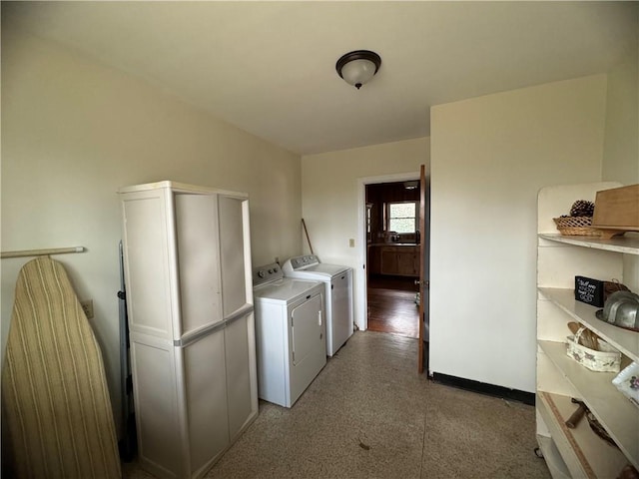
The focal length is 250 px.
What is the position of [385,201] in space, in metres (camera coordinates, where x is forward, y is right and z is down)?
(6.78, 1.80, -1.04)

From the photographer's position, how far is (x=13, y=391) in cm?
120

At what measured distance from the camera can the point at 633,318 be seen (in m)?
0.98

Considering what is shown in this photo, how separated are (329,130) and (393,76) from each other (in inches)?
41.5

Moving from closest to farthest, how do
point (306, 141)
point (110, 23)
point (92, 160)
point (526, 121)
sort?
1. point (110, 23)
2. point (92, 160)
3. point (526, 121)
4. point (306, 141)

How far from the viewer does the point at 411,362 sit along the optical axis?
105 inches

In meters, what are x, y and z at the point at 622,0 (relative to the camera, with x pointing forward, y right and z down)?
(1.18, 1.42, -1.12)

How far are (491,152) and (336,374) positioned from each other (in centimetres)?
246

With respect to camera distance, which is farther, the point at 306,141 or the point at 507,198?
the point at 306,141

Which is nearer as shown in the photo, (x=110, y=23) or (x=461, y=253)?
(x=110, y=23)

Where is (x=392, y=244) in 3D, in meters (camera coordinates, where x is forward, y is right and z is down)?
(6.51, 1.91, 0.14)

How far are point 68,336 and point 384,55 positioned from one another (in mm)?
2388

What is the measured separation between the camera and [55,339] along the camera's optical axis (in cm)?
129

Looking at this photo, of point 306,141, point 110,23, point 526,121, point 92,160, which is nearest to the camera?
point 110,23

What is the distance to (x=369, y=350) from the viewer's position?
117 inches

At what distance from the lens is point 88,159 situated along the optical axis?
1.50 m

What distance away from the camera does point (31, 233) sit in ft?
4.24

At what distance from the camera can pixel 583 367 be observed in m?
1.30

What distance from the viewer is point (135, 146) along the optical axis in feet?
5.64

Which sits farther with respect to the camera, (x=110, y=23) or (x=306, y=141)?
(x=306, y=141)

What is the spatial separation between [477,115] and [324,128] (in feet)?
4.57

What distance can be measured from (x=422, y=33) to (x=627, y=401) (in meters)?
1.99

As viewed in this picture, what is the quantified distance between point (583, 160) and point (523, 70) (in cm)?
79
